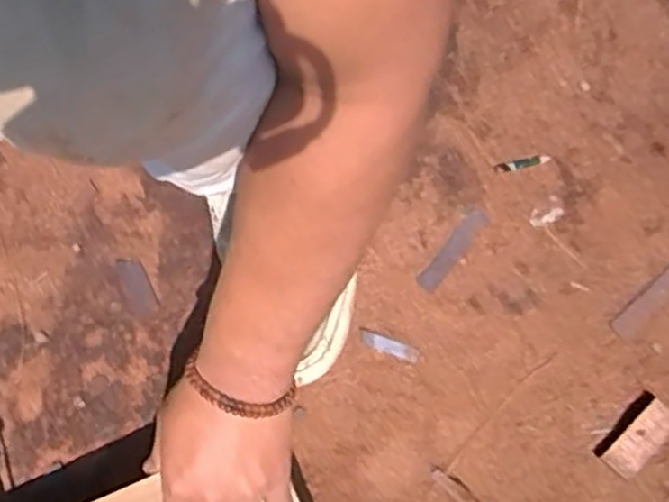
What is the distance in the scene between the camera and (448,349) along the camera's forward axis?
0.63 meters

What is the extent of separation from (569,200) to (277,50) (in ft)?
1.47

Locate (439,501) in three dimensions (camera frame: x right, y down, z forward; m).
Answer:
(0.082, 0.201, 0.608)

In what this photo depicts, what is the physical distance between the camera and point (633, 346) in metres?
0.64

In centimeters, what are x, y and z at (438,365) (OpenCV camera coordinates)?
(8.4, 9.5, 62.4)

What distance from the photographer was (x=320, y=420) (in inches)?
23.79

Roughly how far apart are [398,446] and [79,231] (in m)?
0.33

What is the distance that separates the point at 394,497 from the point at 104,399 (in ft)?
0.83

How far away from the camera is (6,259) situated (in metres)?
0.61

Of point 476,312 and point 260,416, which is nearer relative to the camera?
point 260,416

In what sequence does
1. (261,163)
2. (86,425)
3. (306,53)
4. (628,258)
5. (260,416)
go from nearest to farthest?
(306,53), (261,163), (260,416), (86,425), (628,258)

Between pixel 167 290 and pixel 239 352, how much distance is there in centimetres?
22.6

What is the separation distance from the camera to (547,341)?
633 mm

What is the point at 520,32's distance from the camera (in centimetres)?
67.5

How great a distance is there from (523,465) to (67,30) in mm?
542

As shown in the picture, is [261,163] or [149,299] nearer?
[261,163]

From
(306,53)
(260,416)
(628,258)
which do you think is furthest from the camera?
(628,258)

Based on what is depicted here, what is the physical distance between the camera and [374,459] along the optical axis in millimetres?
608

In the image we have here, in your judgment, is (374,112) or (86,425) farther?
(86,425)

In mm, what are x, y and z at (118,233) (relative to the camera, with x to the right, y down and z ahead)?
(-193, -15, 620)

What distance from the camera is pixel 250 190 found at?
13.57 inches

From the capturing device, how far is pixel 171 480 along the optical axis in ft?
1.47

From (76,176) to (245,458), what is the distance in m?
0.32
